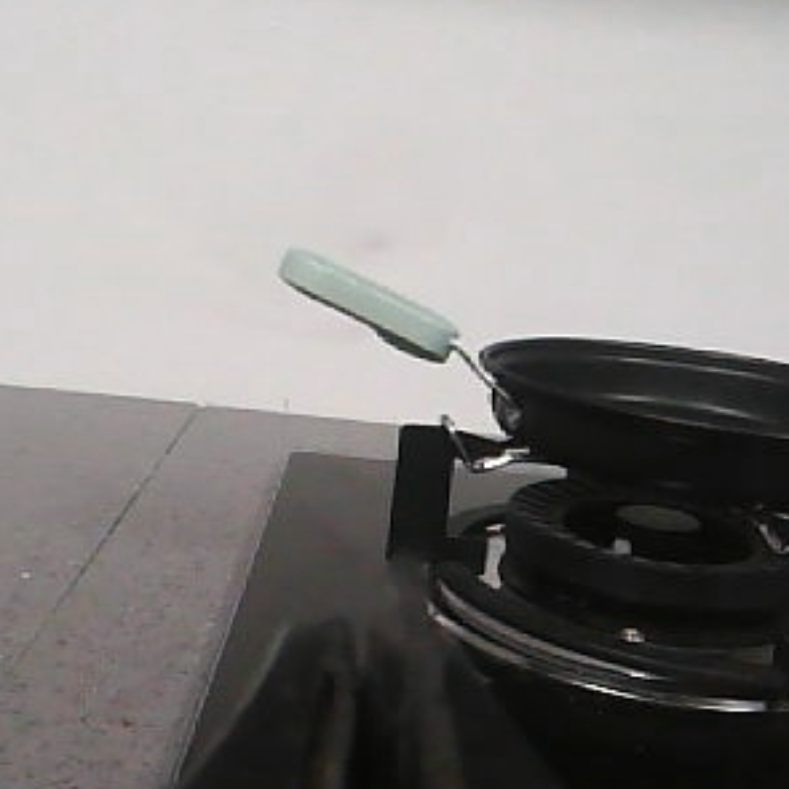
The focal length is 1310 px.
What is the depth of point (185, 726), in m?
0.37
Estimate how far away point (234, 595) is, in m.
0.47
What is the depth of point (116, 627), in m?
0.44
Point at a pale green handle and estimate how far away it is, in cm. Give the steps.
Pixel: (415, 330)
Opposite edges: (284, 256), (452, 350)
Apparent size = sqrt((452 - 284)^2 + (350 - 256)^2) = 193 px
True size ≈ 6.1 cm
Depth = focal length * true size / apparent size = 1310 * 6.1 / 193 = 41.4 cm
